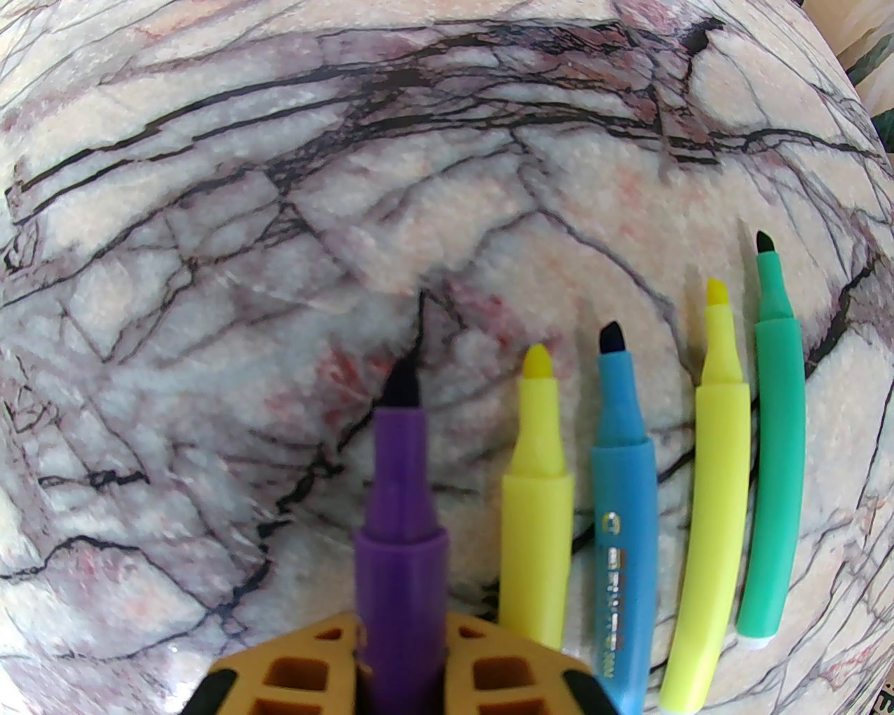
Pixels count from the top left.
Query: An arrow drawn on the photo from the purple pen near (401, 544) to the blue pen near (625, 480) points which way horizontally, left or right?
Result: right
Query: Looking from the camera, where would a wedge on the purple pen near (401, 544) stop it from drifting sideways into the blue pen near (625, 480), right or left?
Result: right
